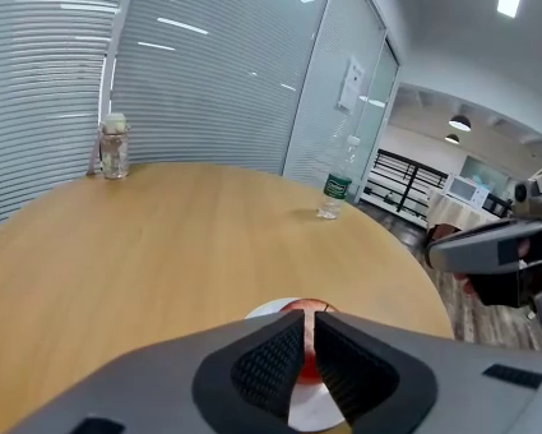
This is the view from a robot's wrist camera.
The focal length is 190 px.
<question>What's the camera depth reading for the plate @ (268,308)?
[A] 23.5 centimetres [B] 14.7 centimetres</question>
<answer>[A]</answer>
<question>Which is nearer in depth, the spot at pixel (454,95) or the spot at pixel (274,65)?
[A] the spot at pixel (454,95) [B] the spot at pixel (274,65)</question>
<answer>[B]</answer>
<question>is the spot at pixel (285,197) closer than 100 centimetres to the camera
[A] No [B] Yes</question>
<answer>[B]</answer>
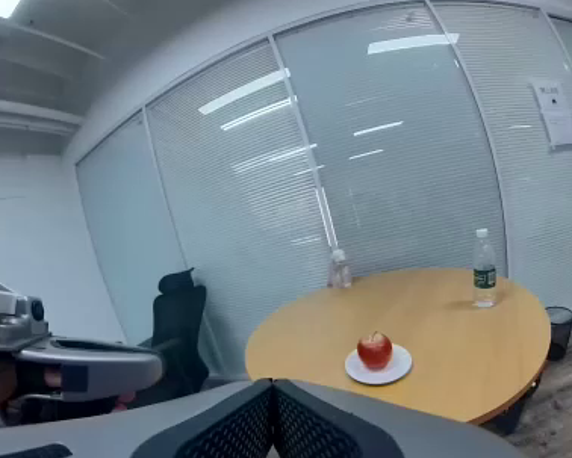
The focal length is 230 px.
<question>What's the camera depth reading for the apple @ (376,351)?
[A] 28.2 centimetres [B] 12.7 centimetres [C] 18.9 centimetres [D] 42.1 centimetres</question>
<answer>[D]</answer>
<question>Which is nearer in depth, the spot at pixel (74,384) or the spot at pixel (385,203)?
[A] the spot at pixel (385,203) [B] the spot at pixel (74,384)</question>
<answer>[B]</answer>
<question>is the spot at pixel (304,100) closer than 240 centimetres to the camera
[A] Yes [B] No</question>
<answer>[A]</answer>
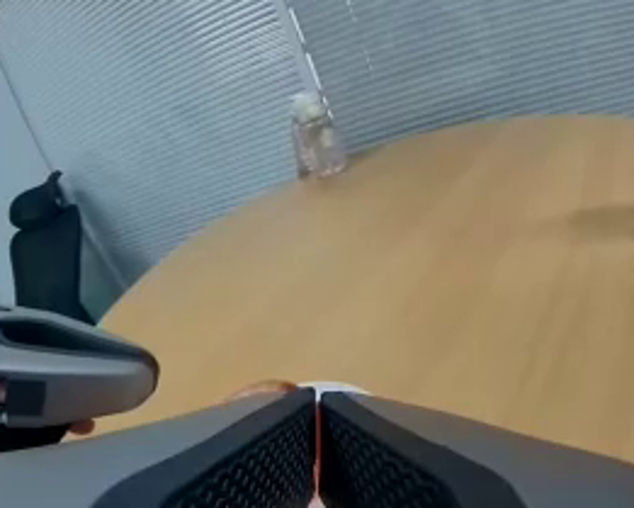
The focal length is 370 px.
<question>What's the camera depth reading for the spot at pixel (302,44)?
[A] 86.4 centimetres [B] 216.2 centimetres [C] 54.6 centimetres [D] 136.7 centimetres</question>
<answer>[A]</answer>
<question>Which is nearer in depth, the spot at pixel (436,322) or the spot at pixel (399,103)?
[A] the spot at pixel (399,103) [B] the spot at pixel (436,322)</question>
<answer>[B]</answer>
<question>is the spot at pixel (188,448) closer than 4 centimetres to the camera
[A] No [B] Yes</question>
<answer>[A]</answer>
